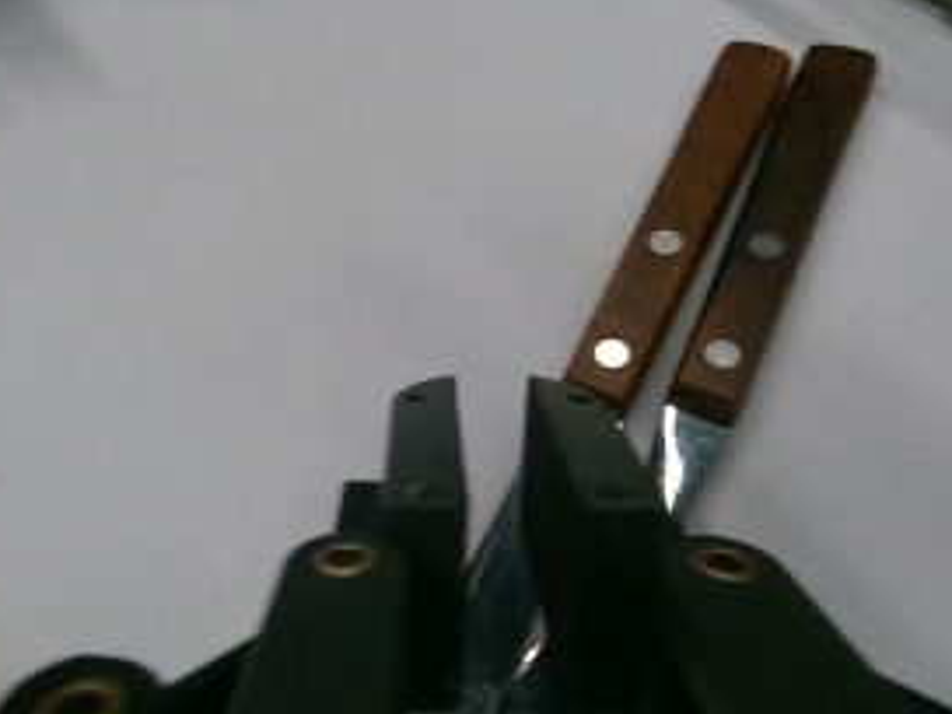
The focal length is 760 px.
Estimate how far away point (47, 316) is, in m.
0.18
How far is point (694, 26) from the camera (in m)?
0.19
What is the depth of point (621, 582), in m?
0.07
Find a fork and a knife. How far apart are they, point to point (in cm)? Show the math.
Fork: pixel (652, 267), depth: about 14.8 cm
Knife: pixel (764, 260), depth: about 14.4 cm
Offset across the image: about 2.0 cm
Depth offset = 14.8 - 14.4 = 0.4 cm
Distance = sqrt(offset across the image^2 + depth offset^2) = sqrt(2.0^2 + 0.4^2) = 2.0 cm
